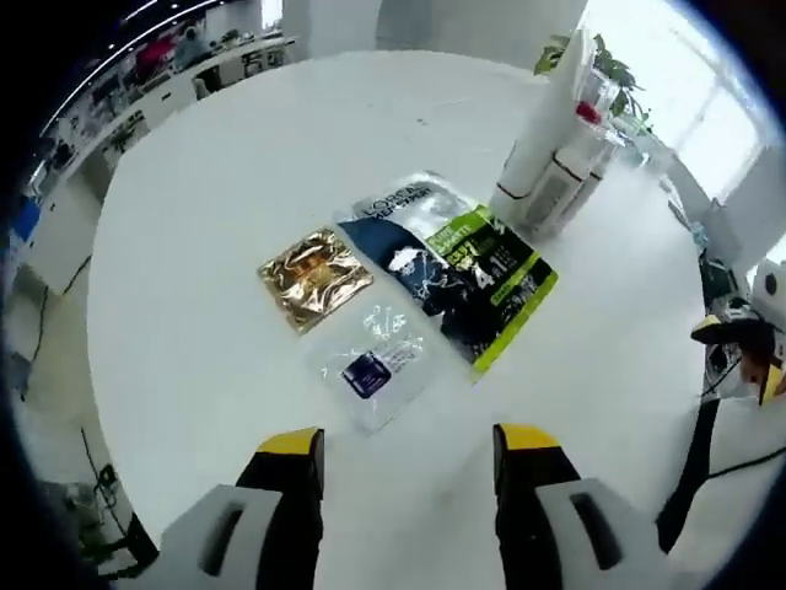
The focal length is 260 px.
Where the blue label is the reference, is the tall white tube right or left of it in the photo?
Right.
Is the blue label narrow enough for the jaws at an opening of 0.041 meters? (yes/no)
Yes.
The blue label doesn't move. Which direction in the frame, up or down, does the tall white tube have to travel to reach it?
Down.
